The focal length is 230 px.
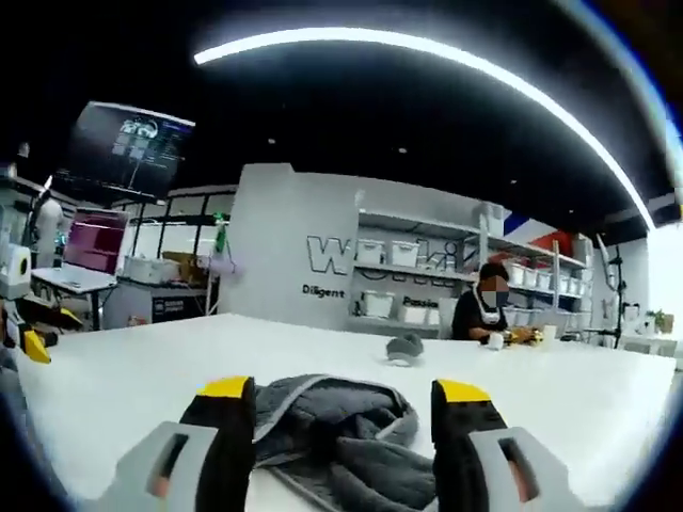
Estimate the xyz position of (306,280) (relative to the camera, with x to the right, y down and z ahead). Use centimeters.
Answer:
(-46.0, 6.8, 281.6)

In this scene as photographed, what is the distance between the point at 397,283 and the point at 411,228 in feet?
2.306

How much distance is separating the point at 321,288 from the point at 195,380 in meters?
2.477

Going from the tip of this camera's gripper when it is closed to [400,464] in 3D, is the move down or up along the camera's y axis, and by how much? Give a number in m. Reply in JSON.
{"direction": "down", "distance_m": 0.122}

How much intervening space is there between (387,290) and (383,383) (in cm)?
234.0

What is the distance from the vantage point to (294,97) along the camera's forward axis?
1713 millimetres

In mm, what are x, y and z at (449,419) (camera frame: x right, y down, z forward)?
(41, 56, 67)

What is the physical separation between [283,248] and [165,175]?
7.470ft

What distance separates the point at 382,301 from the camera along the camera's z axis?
92.51 inches

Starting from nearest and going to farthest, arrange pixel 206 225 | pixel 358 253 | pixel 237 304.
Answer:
pixel 358 253 → pixel 237 304 → pixel 206 225

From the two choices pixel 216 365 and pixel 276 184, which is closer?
pixel 216 365

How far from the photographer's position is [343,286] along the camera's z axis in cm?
280.9

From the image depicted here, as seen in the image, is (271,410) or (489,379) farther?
(489,379)

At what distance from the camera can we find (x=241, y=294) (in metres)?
2.731

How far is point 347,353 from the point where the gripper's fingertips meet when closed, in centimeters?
64.5

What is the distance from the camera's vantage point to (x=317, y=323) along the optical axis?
2781 millimetres

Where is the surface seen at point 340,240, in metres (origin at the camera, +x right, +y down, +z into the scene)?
(-0.032, -0.434, 2.853)

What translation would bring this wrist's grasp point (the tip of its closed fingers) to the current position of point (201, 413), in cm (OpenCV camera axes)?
(-6.5, -0.3, -6.7)

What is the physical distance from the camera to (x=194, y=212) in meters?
3.262

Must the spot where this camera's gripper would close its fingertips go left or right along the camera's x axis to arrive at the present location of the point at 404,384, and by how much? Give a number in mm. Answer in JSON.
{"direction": "right", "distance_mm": 138}

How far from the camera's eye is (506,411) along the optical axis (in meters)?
0.300

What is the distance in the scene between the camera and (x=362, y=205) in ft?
9.486

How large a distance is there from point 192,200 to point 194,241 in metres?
0.842

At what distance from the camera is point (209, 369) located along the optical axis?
40.2cm

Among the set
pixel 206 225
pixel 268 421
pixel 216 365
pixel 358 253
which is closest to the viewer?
pixel 268 421

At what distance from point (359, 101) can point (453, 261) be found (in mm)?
2300

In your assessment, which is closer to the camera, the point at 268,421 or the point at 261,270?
the point at 268,421
